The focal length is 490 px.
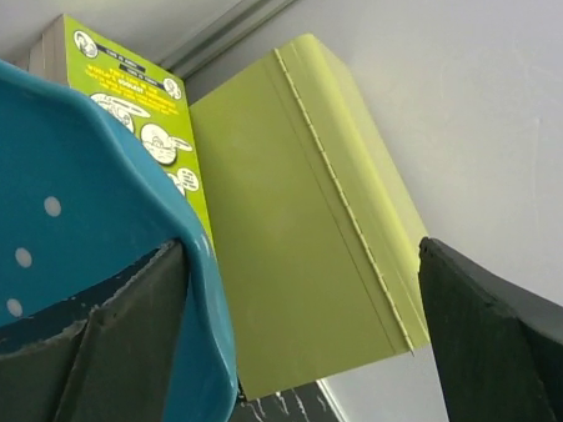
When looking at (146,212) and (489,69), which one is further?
(489,69)

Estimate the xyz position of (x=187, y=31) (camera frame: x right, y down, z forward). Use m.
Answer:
(-0.104, -0.199, 0.539)

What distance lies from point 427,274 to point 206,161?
13.68 inches

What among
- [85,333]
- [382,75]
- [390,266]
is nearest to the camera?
[85,333]

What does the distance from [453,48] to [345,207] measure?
0.225m

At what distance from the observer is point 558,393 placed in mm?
66

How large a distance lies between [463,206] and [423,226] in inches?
1.94

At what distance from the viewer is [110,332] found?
0.093 metres

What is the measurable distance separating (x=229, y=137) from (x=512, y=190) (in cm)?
30.3

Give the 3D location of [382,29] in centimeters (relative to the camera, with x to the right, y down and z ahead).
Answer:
(10.8, -19.4, 50.7)

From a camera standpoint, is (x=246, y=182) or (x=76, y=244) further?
(x=246, y=182)

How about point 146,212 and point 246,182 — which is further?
point 246,182

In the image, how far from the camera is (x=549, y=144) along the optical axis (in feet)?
1.571

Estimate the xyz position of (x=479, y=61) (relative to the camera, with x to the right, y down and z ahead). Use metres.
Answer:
(0.203, -0.153, 0.481)

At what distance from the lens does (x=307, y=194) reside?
0.414 meters

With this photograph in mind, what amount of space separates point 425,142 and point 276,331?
0.256 m

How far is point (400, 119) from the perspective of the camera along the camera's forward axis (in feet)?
1.734

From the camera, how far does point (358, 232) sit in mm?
395

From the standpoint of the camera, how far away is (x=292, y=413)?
51.8 centimetres

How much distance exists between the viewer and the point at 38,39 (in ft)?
1.273

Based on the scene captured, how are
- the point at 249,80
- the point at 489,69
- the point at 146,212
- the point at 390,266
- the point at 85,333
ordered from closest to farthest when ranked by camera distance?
1. the point at 85,333
2. the point at 146,212
3. the point at 390,266
4. the point at 249,80
5. the point at 489,69

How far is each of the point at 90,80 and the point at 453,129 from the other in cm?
35.7

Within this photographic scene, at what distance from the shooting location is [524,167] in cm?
49.5
